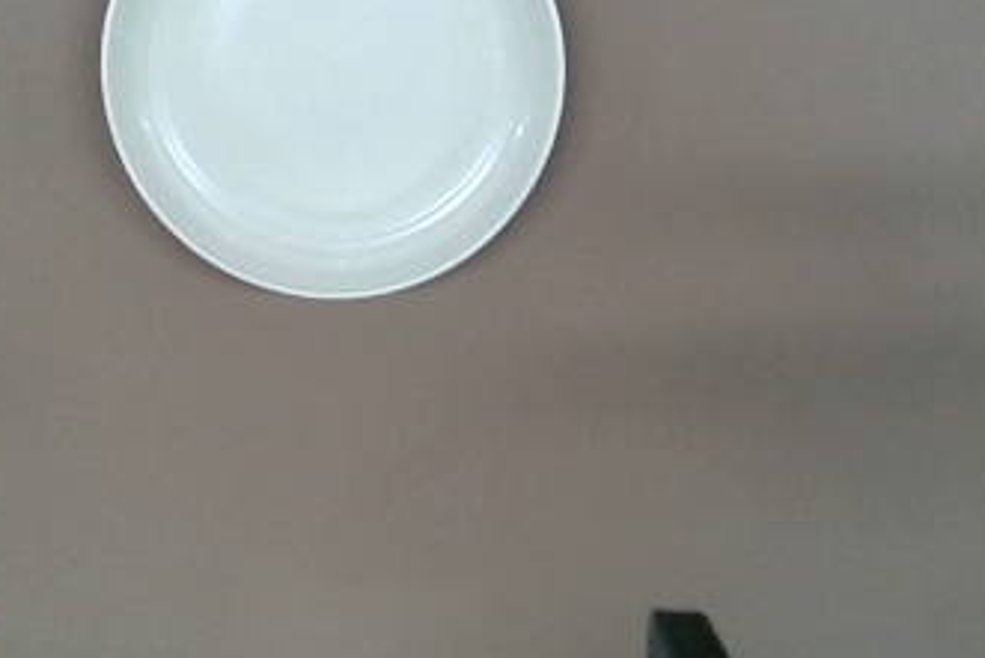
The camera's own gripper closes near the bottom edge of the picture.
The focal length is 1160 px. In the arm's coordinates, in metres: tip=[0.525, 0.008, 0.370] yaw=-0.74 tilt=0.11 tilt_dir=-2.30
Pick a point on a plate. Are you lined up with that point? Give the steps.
Plate: at (331, 31)
Going straight down, the gripper lands at: (360, 165)
Error right in the picture: about -0.011 m
Error up in the picture: about 0.061 m
Picture right, in the arm's axes = (cos(yaw), sin(yaw)) = (cos(-0.74), sin(-0.74)) = (0.738, -0.674)
Picture up, in the arm's axes = (-sin(yaw), cos(yaw)) = (0.674, 0.738)
Move = error right * picture right + error up * picture up = -0.011 * (0.738, -0.674) + 0.061 * (0.674, 0.738) = (0.033, 0.052) m
Goal = tip + move = (0.525, 0.008) + (0.033, 0.052) = (0.558, 0.060) m
Distance to move = sqrt(0.033^2 + 0.052^2) = 0.062 m
Lined up (within 0.02 m)? 0.062 >= 0.02, so no
